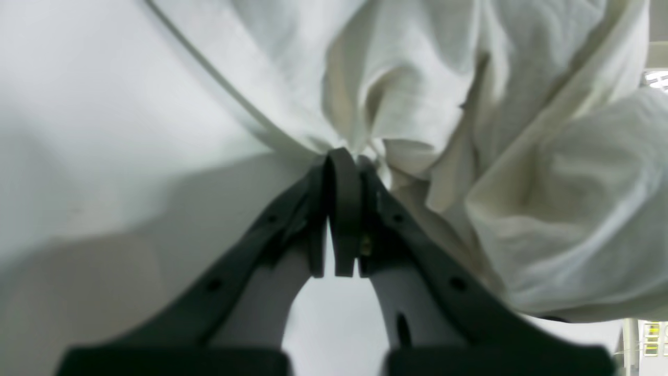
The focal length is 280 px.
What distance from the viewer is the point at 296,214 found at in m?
0.09

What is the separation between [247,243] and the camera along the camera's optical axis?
72 mm

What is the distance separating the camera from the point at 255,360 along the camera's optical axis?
1.60 inches

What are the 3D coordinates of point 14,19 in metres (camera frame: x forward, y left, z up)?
(0.070, 0.083, 0.044)

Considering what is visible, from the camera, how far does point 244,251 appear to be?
0.07 metres

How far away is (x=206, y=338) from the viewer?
5.0cm

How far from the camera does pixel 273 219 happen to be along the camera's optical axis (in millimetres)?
82

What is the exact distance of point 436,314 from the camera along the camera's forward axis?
6.0 cm

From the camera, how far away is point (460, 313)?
55 millimetres

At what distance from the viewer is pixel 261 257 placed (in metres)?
0.07

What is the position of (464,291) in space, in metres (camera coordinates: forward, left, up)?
(0.061, -0.027, -0.022)

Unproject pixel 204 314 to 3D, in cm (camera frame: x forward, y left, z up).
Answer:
(5.4, 2.6, -2.4)
